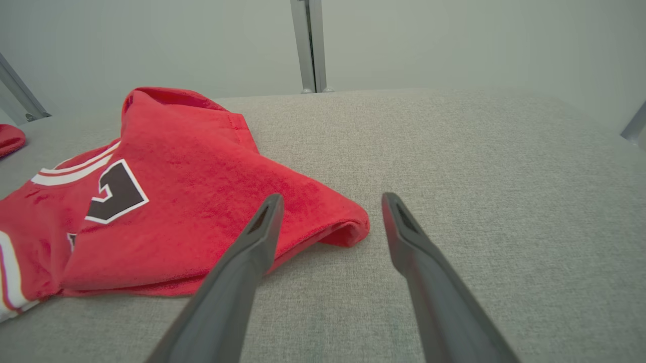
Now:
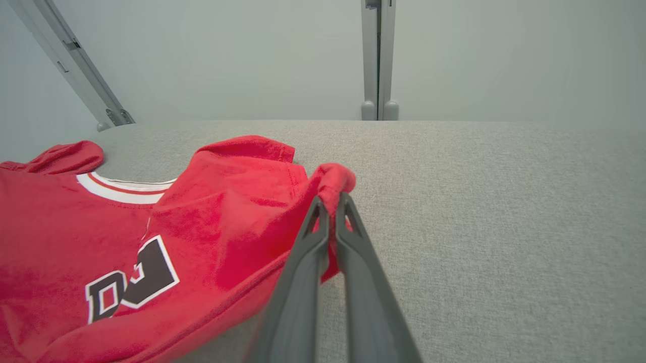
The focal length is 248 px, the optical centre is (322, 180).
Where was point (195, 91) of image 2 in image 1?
[129, 88]
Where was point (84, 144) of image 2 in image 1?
[3, 127]
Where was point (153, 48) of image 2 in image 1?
[79, 44]
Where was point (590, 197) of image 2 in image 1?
[472, 123]
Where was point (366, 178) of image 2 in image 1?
[294, 126]
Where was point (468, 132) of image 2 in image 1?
[382, 92]
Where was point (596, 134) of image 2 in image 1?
[481, 86]
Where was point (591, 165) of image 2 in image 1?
[474, 104]
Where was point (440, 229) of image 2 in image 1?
[354, 152]
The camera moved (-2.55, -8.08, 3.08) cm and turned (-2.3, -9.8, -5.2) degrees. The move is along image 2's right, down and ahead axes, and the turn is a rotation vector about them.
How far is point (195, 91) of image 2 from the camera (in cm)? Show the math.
Same point in image 1: (129, 88)
Lens distortion: too large to triangulate
Depth ~ 83.7 cm
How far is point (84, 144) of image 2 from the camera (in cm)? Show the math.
Same point in image 1: (3, 127)
Lens distortion: too large to triangulate
Depth ~ 40.8 cm
